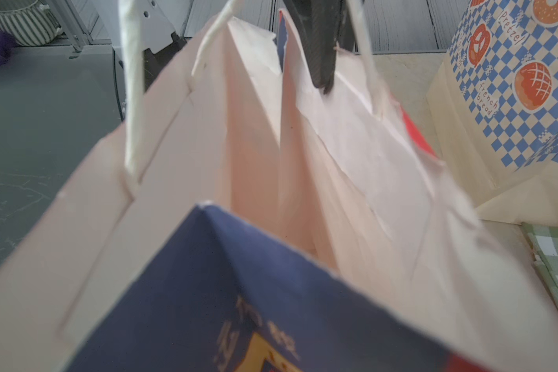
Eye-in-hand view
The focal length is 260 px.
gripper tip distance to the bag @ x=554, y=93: 31 cm
